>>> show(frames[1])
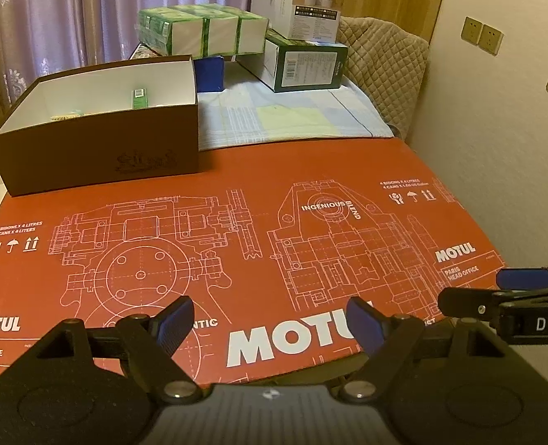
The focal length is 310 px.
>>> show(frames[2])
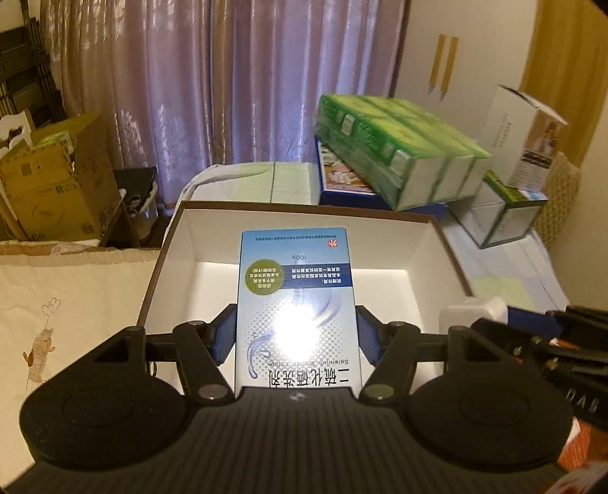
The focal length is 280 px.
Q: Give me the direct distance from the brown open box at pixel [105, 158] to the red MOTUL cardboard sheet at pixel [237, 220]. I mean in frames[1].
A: The segment joining the brown open box at pixel [105, 158] and the red MOTUL cardboard sheet at pixel [237, 220] has a length of 21.7 cm.
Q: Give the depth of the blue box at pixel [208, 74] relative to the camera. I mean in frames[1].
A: The blue box at pixel [208, 74] appears at a camera distance of 64.1 cm.
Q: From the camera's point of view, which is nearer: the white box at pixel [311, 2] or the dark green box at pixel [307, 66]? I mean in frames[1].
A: From the camera's viewpoint, the closer of the white box at pixel [311, 2] and the dark green box at pixel [307, 66] is the white box.
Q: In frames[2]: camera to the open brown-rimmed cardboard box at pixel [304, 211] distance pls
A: The distance between the lens and the open brown-rimmed cardboard box at pixel [304, 211] is 35.2 cm.
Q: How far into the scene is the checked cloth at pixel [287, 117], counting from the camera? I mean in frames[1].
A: In camera coordinates, the checked cloth at pixel [287, 117] has a depth of 61.7 cm.
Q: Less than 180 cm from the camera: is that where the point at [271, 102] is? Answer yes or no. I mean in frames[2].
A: Yes
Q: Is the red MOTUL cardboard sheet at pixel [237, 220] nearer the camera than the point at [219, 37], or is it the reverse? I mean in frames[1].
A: Looking at the red MOTUL cardboard sheet at pixel [237, 220] and the point at [219, 37], the camera sits closer to the red MOTUL cardboard sheet at pixel [237, 220].
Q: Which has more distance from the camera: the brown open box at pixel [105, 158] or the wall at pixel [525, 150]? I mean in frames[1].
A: Looking at the wall at pixel [525, 150] and the brown open box at pixel [105, 158], the one further back is the wall.
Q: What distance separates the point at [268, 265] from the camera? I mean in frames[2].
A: By my estimate, the point at [268, 265] is 14.6 cm from the camera.
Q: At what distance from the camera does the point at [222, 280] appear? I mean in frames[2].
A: The z-distance from the camera to the point at [222, 280] is 39.7 cm.
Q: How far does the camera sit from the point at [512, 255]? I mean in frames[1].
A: The estimated depth of the point at [512, 255] from the camera is 80.1 cm.
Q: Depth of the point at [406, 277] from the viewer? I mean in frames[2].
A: In camera coordinates, the point at [406, 277] has a depth of 43.2 cm.
